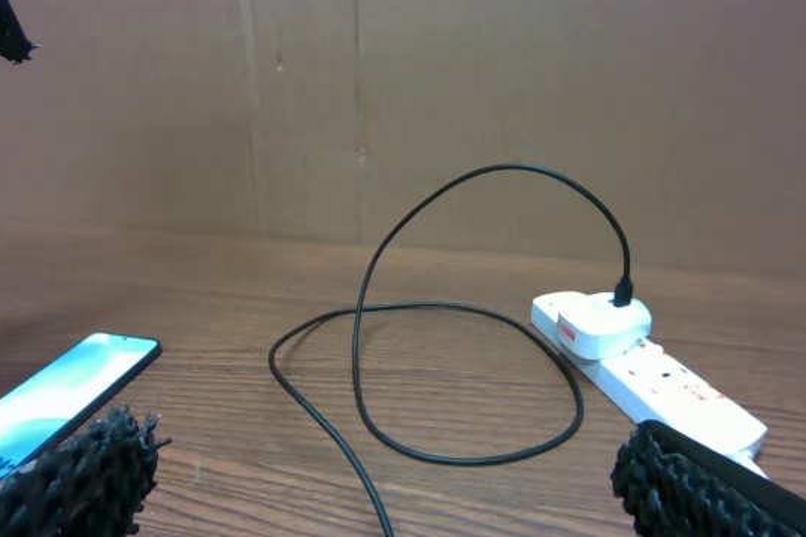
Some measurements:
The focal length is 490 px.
Input: How far ahead of your fingertips is the white plug at pixel <599, 333>, counting only the way the gripper faces? No need to be exact.
Output: 244 mm.
Input: How deep is the phone relative to the fingertips, in the gripper's pointing direction? No need to be exact.
Output: 192 mm.
Input: How far sideways must you move the gripper to be aligned with the phone? No need to be exact.
Output: Left by 264 mm.
Input: For alignment with the white plug at pixel <599, 333>, what lateral step should the arm take? No need to be exact.
Output: Right by 153 mm.
